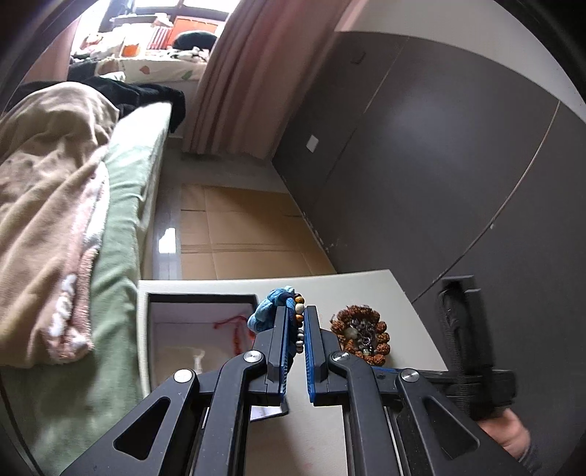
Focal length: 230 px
how far between the spot at pixel 321,267 and the spot at pixel 127,164
Answer in cm.
~90.1 centimeters
which is nearer, the spot at pixel 211,279 or the spot at pixel 324,221
the spot at pixel 211,279
From where this photo was taken, how far away is the spot at pixel 127,164? Answer in cm.
~36.2 centimeters
For this image, determine the depth of the spot at pixel 114,223. Answer in cm.
~26.4 centimeters
I'd like the distance from the camera to the spot at pixel 449,224. Answer in cm.
~61.3 centimeters
Who's closer to the camera, the spot at pixel 164,333 or the spot at pixel 321,267?
the spot at pixel 164,333
